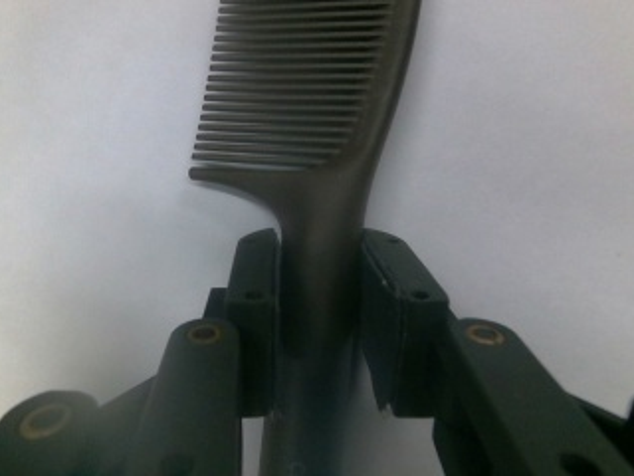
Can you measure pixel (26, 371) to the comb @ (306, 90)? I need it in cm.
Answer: ~10.5 centimeters
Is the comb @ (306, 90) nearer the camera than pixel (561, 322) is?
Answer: Yep
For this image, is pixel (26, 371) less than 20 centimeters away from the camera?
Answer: Yep
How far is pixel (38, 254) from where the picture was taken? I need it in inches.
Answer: ~4.4 inches
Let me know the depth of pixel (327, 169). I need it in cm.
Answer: ~8.7 centimeters
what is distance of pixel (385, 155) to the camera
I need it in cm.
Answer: ~11.3 centimeters
